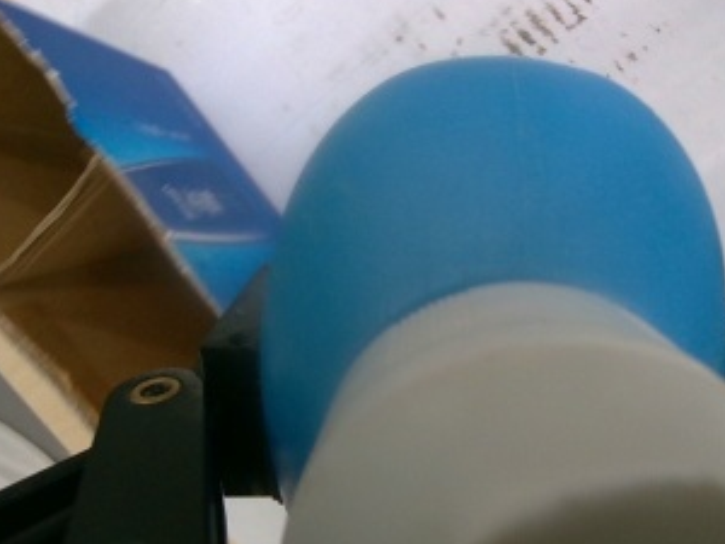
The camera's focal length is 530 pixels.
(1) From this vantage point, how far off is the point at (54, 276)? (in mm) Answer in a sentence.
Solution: The distance between the lens and the point at (54, 276) is 311 mm.
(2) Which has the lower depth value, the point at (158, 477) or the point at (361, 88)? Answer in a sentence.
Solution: For the point at (158, 477) versus the point at (361, 88), closer to the camera is the point at (158, 477).
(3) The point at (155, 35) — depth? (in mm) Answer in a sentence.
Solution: From where the picture was taken, the point at (155, 35) is about 400 mm away.
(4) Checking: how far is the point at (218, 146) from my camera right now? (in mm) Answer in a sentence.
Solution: The point at (218, 146) has a depth from the camera of 387 mm.
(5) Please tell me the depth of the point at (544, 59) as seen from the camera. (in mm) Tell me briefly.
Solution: The point at (544, 59) sits 349 mm from the camera.
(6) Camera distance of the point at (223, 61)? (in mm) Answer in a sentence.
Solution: The photo places the point at (223, 61) at a depth of 393 mm.
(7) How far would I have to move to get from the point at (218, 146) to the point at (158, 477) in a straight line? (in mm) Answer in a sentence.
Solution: Measured in 3D, the distance from the point at (218, 146) to the point at (158, 477) is 347 mm.
